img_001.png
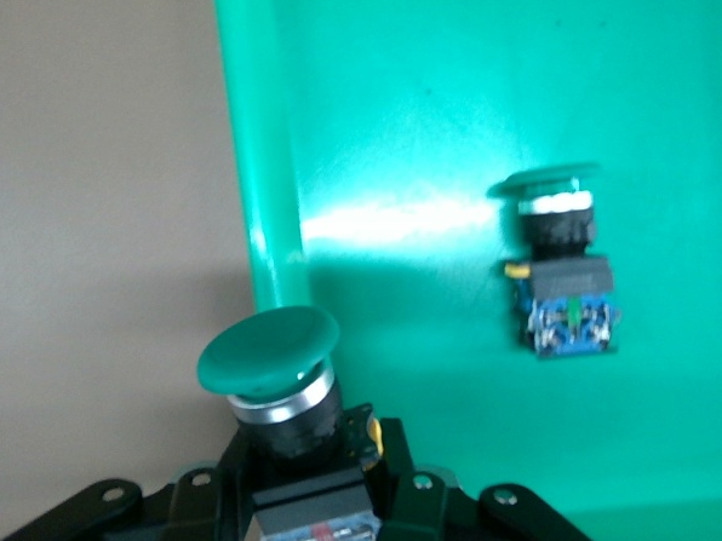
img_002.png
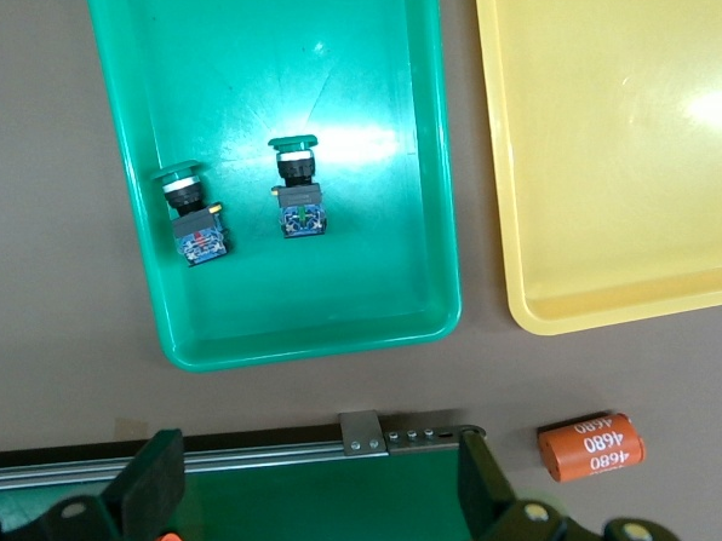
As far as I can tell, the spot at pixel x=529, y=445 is 45.2 cm from the camera.
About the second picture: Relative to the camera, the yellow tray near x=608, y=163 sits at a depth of 40.4 cm.
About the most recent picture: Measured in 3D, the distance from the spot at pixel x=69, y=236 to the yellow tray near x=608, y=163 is 46.1 cm.
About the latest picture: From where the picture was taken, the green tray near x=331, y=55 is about 37.3 cm away.
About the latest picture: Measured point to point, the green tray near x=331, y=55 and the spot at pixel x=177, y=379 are 30.6 cm apart.
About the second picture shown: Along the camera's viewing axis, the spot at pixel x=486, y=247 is 41.1 cm out.
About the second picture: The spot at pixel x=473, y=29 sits 37.6 cm from the camera.
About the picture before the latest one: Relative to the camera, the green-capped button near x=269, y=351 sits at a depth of 12.5 cm.
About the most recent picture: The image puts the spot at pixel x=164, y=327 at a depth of 38.2 cm.
